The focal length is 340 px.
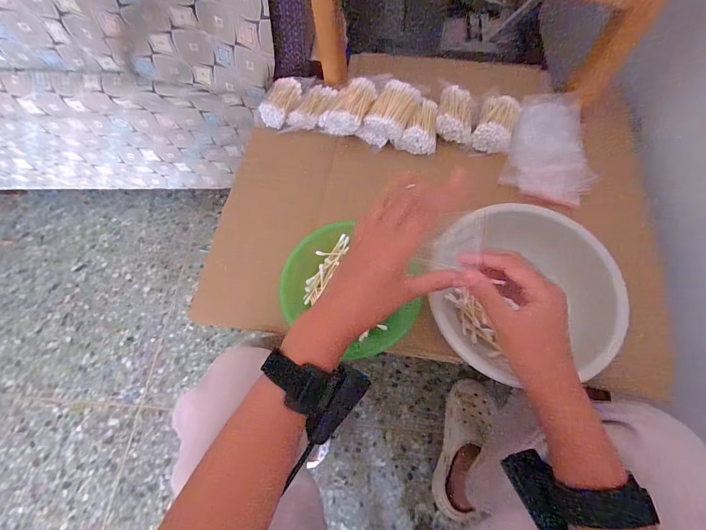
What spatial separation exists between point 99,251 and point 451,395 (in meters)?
1.041

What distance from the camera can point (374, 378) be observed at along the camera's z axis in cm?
80.2

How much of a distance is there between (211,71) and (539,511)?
771 millimetres

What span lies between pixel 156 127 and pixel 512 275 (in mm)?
817

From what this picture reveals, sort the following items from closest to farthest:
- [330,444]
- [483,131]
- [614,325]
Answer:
[614,325] → [483,131] → [330,444]

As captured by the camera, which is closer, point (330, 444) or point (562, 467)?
point (562, 467)

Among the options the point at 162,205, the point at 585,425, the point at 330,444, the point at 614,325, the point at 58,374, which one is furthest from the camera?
the point at 162,205

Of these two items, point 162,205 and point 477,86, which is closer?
point 477,86

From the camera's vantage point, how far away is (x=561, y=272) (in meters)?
0.392

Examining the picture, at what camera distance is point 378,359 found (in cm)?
82.3

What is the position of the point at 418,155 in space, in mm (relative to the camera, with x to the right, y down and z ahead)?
(96, -160, 502)

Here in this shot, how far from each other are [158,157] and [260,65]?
17.50 inches

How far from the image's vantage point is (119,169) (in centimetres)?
90.4

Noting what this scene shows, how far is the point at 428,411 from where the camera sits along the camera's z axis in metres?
0.776

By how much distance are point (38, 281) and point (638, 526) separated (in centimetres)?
131.7

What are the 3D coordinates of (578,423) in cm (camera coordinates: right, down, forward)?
(17.8, 12.6, 27.0)

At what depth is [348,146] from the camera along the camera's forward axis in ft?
1.733

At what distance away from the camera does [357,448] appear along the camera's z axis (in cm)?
75.6

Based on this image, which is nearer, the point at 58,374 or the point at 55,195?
the point at 58,374

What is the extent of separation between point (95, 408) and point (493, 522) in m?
0.890

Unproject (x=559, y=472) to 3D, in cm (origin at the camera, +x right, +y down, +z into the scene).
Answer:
(16.7, 16.8, 27.6)

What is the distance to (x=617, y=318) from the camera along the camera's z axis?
344mm

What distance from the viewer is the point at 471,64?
57.9 cm
